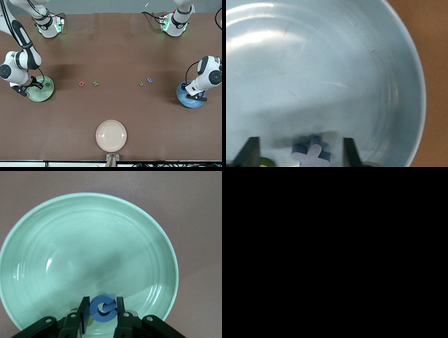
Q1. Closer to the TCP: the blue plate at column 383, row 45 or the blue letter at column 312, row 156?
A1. blue letter

